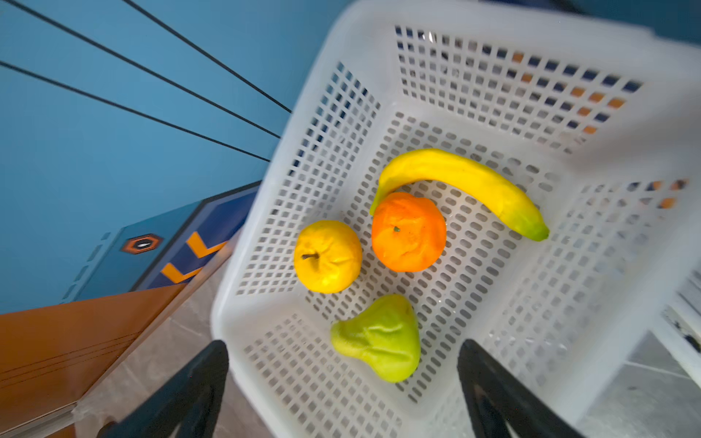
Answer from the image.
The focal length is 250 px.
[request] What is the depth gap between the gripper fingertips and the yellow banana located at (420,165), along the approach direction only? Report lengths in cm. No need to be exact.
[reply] 17
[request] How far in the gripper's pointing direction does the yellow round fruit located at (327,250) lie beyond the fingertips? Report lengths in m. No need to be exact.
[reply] 0.14
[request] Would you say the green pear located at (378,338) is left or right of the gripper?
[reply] right
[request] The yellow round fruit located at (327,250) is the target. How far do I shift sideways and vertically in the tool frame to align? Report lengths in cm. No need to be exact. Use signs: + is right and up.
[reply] -1, -5
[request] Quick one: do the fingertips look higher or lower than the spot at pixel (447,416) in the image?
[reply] higher
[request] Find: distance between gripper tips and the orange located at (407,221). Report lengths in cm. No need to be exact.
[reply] 15
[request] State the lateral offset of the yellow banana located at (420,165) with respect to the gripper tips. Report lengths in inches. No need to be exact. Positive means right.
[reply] 3
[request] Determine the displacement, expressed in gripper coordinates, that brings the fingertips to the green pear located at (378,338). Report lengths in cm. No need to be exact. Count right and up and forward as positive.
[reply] 3, -10, 9
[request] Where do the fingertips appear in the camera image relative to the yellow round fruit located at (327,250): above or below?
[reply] below
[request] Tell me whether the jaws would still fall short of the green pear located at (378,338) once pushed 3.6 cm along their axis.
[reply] yes
